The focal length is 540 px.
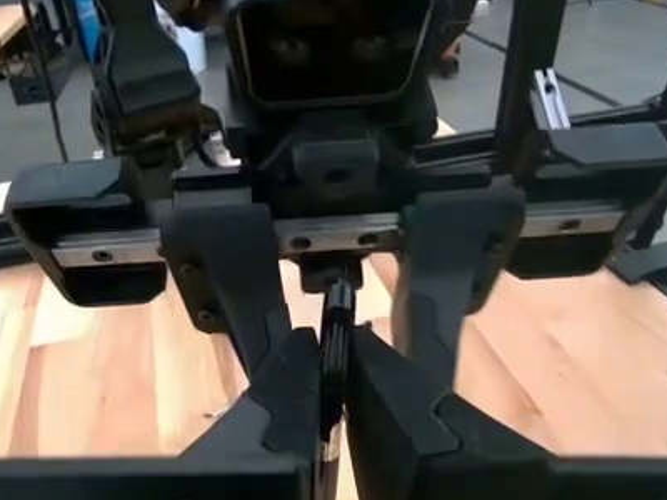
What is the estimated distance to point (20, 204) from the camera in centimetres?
13.9

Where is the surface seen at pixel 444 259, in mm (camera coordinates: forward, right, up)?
(148, 29, -3)

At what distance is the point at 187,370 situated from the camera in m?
0.370

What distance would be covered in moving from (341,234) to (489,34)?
141.59 inches

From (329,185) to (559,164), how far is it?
0.202ft

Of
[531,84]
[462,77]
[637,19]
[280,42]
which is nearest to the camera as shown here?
[280,42]

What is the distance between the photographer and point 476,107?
2.589 meters

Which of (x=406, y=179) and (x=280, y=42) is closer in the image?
(x=280, y=42)

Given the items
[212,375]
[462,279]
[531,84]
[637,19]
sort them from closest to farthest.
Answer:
[462,279], [212,375], [531,84], [637,19]

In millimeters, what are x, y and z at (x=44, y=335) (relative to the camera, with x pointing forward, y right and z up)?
(398, -225, -67)

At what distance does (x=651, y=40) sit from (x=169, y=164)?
368.7cm

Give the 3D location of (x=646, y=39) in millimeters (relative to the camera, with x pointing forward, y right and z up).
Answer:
(3388, 1841, 1248)

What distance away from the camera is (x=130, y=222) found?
155mm

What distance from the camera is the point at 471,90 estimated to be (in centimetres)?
278.1

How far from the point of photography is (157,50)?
0.414m

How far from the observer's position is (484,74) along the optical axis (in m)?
2.991

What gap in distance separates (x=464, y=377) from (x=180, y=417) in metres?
0.188

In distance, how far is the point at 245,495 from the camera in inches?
1.33

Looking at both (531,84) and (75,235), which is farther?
(531,84)

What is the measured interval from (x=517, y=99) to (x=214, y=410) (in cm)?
41.4

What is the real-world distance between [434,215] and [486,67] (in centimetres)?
319.3

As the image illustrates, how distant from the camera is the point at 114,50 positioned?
397 mm

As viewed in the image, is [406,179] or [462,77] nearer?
[406,179]
